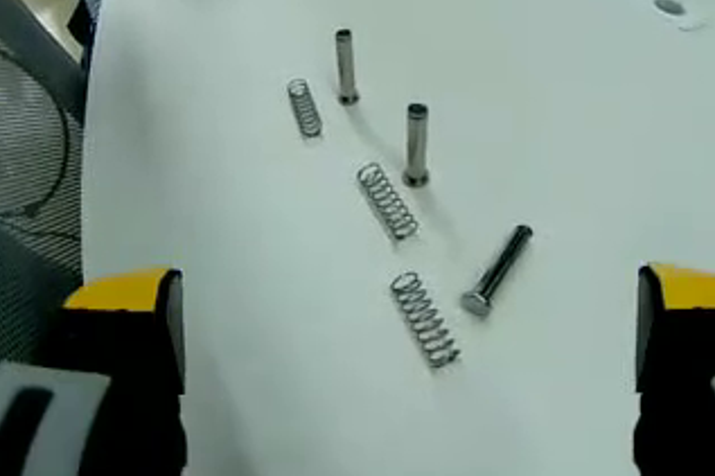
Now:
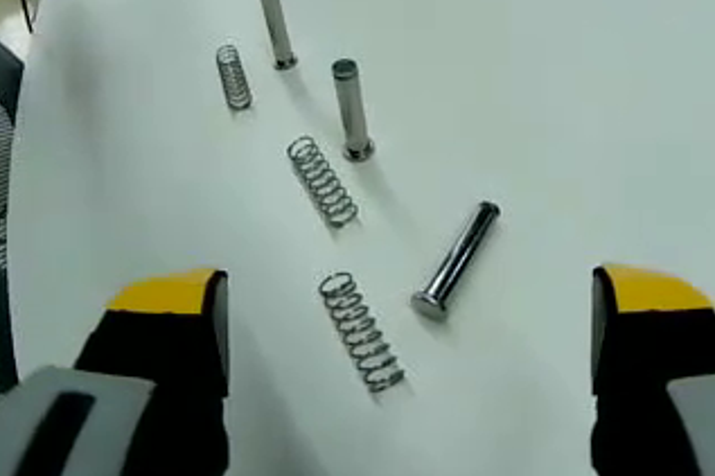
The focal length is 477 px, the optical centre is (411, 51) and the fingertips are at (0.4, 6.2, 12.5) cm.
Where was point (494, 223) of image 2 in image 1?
[527, 242]
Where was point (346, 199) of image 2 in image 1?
[408, 217]
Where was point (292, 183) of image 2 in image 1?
[359, 202]
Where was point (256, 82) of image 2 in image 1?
[325, 113]
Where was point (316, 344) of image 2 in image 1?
[381, 330]
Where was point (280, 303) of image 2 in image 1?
[346, 298]
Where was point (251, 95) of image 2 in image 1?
[321, 125]
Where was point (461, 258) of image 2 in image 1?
[500, 269]
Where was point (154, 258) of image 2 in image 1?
[234, 259]
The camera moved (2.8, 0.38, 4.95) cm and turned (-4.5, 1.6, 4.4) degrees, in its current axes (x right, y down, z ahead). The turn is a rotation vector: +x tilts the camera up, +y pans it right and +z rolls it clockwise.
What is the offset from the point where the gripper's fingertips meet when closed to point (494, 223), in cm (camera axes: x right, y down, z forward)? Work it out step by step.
Same point in image 1: (527, 242)
Lens distortion: too large to triangulate
Depth by eye ≈ 20.7 cm
Right of the camera ≈ 3.8 cm
Down from the camera ≈ 7.9 cm
Offset = (right, down, depth) - fingertips = (3.8, 7.9, 20.7) - (0.4, 6.2, 12.5) = (3.4, 1.7, 8.2) cm
Between the fingers? no
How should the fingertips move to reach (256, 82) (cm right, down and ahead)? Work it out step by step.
Same point in image 1: (325, 113)
Lens distortion: too large to triangulate
Depth by eye ≈ 29.3 cm
Right of the camera ≈ -9.9 cm
Down from the camera ≈ 2.0 cm
Offset = (right, down, depth) - fingertips = (-9.9, 2.0, 29.3) - (0.4, 6.2, 12.5) = (-10.3, -4.2, 16.8) cm
Between the fingers? no
